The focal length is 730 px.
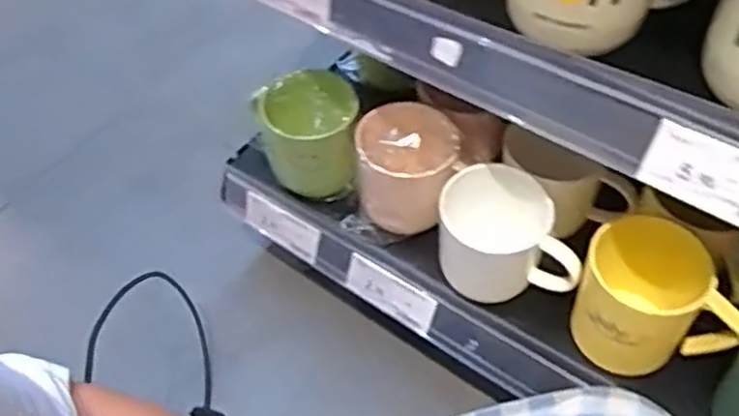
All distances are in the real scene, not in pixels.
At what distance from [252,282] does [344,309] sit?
112 millimetres

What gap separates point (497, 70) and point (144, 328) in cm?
48.3

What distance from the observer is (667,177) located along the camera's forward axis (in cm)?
43.0

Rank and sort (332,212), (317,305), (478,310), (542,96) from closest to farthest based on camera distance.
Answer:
(542,96) < (478,310) < (332,212) < (317,305)

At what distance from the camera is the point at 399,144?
0.609 metres

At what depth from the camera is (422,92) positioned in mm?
629

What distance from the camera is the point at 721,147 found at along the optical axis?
1.344ft

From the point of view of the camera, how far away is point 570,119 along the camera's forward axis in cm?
45.7

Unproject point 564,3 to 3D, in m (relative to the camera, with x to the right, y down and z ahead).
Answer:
(0.112, -0.117, 0.420)

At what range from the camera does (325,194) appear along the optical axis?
0.672 metres

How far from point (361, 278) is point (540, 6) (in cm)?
30.5

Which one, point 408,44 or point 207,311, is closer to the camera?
point 408,44

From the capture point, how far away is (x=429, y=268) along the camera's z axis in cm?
63.9

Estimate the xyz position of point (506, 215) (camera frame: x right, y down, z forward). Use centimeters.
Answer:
(10.3, 0.5, 55.2)

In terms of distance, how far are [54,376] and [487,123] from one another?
0.380 metres

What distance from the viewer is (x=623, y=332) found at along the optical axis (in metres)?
0.515

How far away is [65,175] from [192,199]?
7.33 inches

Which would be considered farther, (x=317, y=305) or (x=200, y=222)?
(x=200, y=222)

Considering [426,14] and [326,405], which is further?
[326,405]

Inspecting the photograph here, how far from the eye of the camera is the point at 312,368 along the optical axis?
72.8 centimetres

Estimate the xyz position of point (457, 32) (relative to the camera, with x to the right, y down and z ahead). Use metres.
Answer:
(0.057, -0.114, 0.476)

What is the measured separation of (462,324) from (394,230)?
10.1cm

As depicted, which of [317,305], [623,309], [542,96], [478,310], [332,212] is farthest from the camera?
[317,305]
